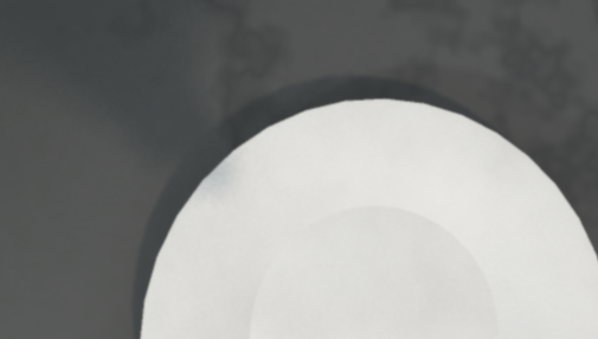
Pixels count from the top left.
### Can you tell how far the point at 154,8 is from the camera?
0.198 metres

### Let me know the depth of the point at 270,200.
0.187 metres

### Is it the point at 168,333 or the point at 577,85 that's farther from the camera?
the point at 577,85

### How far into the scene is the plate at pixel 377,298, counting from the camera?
0.197 metres

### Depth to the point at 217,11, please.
0.201 metres

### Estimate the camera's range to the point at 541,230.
0.201 metres

